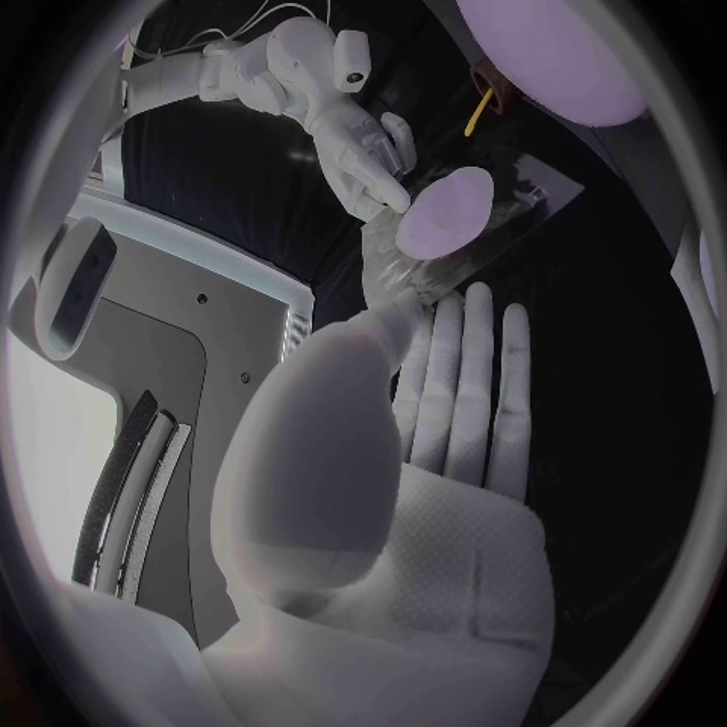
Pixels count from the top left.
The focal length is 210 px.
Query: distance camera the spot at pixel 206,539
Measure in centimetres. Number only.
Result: 83.0
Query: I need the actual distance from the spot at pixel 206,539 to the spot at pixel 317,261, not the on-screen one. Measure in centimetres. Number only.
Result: 168.6
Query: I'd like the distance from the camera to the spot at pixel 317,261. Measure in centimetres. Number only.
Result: 145.5
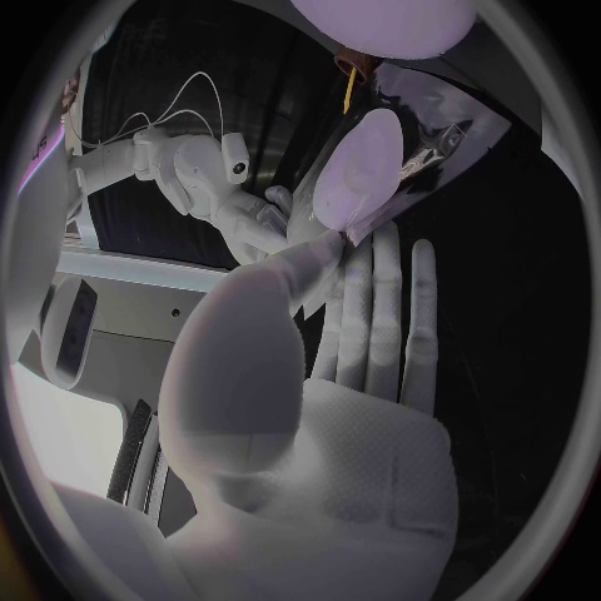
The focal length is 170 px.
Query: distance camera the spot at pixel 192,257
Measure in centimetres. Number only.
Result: 132.5
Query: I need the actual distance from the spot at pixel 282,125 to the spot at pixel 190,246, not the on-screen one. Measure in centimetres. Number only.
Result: 103.4
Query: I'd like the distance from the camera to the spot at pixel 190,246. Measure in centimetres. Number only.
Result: 123.4
